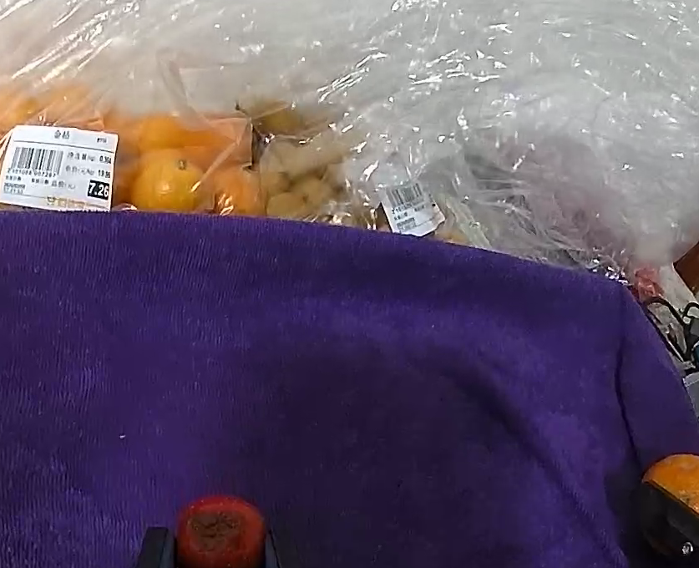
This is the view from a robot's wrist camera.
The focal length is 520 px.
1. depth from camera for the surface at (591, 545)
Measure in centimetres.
From the lens, the surface at (591, 545) is about 18.1 centimetres away.
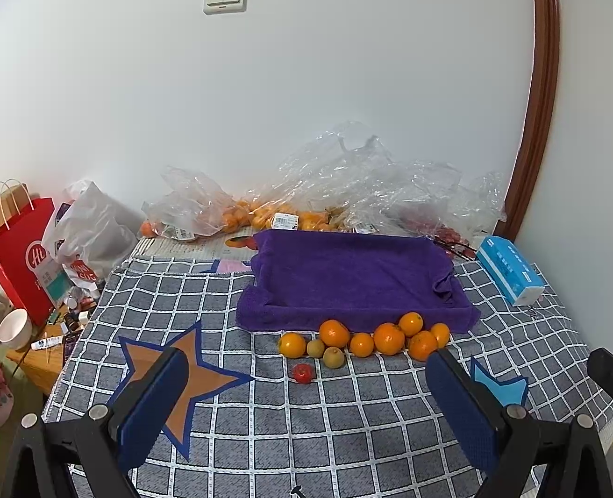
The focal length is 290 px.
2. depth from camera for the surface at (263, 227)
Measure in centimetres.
From the lens, the surface at (263, 227) is about 60.7 centimetres away.
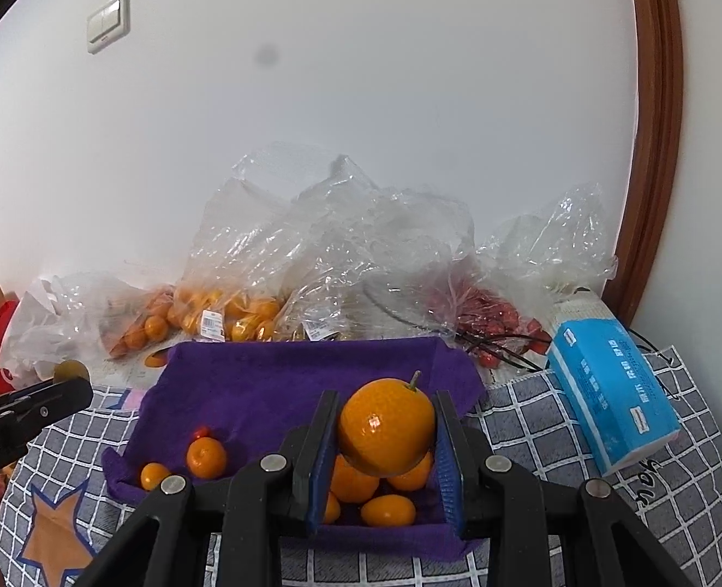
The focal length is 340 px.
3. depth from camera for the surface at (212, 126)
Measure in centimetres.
From the lens, the surface at (212, 126) is about 38.6 centimetres away.
